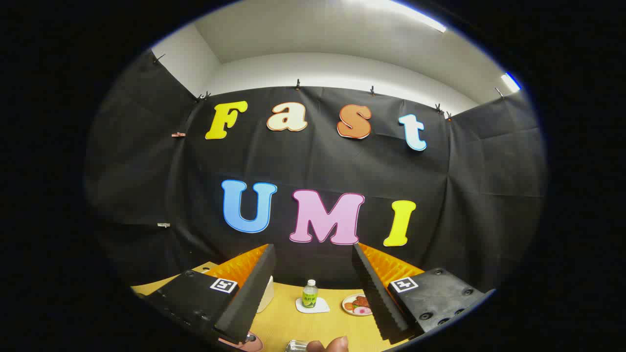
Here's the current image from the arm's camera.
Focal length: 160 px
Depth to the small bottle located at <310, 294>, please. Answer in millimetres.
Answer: 479 millimetres
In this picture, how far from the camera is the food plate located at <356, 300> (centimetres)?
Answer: 52.9 centimetres
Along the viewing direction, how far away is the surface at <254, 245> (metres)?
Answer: 0.771 metres
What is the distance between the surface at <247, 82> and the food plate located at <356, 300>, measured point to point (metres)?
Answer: 1.804 metres
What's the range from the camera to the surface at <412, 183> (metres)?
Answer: 0.743 metres
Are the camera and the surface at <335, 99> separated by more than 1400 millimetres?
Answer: No
